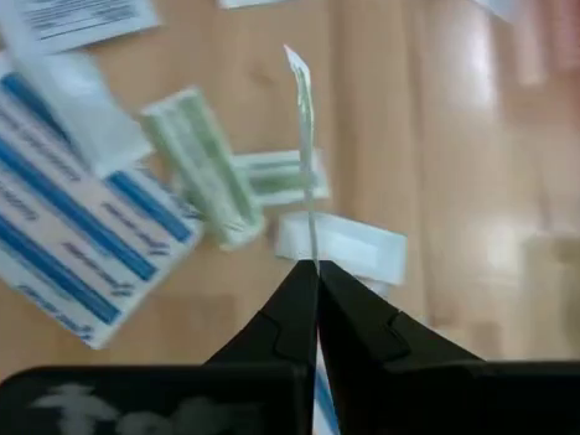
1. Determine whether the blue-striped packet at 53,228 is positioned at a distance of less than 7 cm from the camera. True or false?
False
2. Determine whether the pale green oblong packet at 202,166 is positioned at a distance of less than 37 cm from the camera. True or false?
True
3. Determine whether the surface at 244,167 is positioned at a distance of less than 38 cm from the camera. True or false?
True
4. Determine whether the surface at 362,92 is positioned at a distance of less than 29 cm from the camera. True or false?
True
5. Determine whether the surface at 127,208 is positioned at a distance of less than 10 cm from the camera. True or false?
False
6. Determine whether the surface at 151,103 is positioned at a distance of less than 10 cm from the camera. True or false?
False
